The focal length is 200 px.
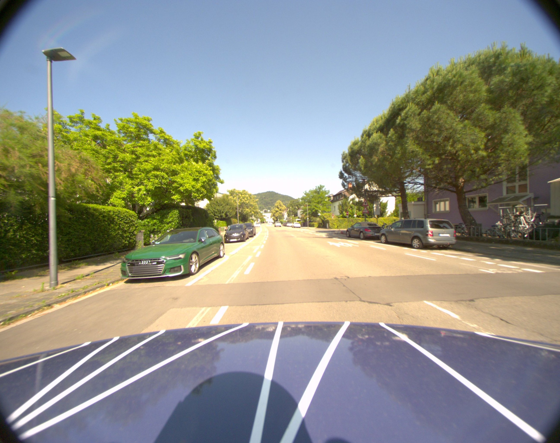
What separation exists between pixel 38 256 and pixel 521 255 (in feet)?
60.9

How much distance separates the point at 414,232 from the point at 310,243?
22.4 ft

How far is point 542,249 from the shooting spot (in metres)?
9.10

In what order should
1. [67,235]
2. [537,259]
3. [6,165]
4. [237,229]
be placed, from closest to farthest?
1. [6,165]
2. [67,235]
3. [537,259]
4. [237,229]

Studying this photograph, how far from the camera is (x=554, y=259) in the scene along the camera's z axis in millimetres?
7849

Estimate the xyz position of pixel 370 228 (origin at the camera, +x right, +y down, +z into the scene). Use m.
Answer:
(7.08, 0.39, 15.49)

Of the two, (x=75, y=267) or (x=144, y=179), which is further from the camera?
(x=144, y=179)

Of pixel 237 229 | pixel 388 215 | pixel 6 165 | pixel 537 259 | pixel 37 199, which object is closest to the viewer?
pixel 6 165

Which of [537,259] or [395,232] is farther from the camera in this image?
[395,232]

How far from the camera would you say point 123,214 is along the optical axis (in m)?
9.53

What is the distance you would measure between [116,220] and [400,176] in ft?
53.5

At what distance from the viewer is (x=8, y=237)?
5456mm

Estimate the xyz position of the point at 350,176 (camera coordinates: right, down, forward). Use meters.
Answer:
(8.25, -5.61, 23.52)

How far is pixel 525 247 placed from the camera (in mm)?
9673

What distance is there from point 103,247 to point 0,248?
3.13 meters

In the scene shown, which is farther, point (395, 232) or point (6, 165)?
point (395, 232)

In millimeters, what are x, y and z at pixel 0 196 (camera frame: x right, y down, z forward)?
(-6575, -630, 4616)

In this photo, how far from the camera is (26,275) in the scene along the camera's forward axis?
19.8ft

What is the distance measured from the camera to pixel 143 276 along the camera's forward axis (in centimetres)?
507

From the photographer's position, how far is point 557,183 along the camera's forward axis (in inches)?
453

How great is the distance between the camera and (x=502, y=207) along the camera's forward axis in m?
15.5

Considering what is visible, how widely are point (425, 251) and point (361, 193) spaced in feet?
39.5

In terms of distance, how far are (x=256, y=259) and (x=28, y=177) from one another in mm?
6979
